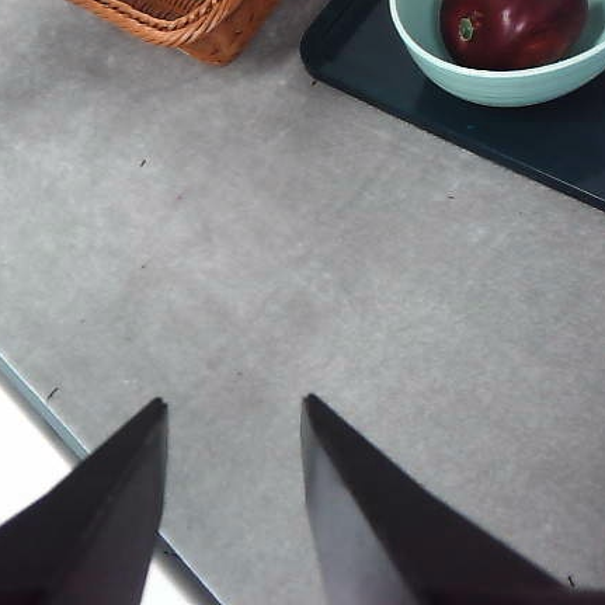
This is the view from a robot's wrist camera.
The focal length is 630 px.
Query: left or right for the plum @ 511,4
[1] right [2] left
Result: 1
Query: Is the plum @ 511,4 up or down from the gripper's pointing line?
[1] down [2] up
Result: 2
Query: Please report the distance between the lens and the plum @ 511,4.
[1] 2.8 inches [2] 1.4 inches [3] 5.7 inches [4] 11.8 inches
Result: 4
